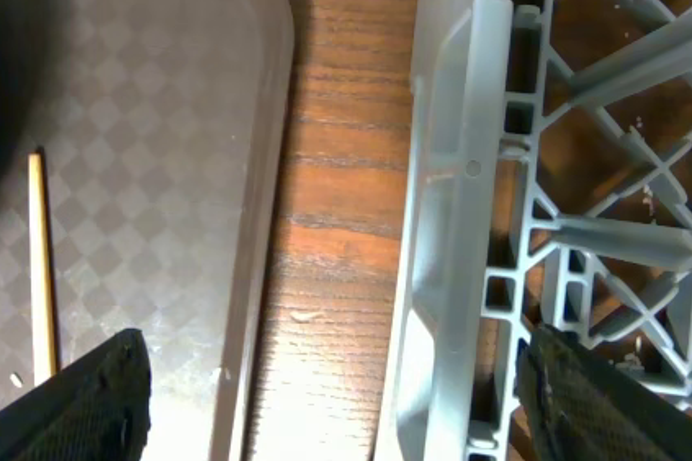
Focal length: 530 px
Hey, is the stick within 100 mm of your fingertips right now? (yes/no)
Answer: No
